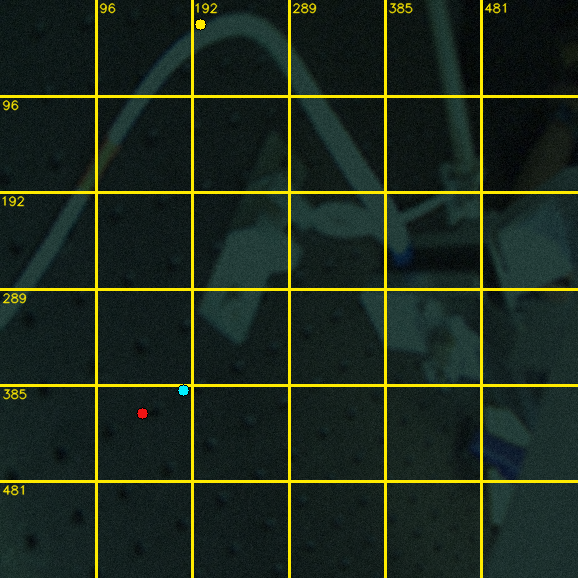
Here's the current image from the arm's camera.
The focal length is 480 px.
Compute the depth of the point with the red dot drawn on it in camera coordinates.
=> 22.5cm.
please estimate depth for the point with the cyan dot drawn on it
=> 23.8cm.
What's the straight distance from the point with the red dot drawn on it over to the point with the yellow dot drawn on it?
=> 15.7cm.
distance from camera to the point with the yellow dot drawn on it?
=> 24.5cm.
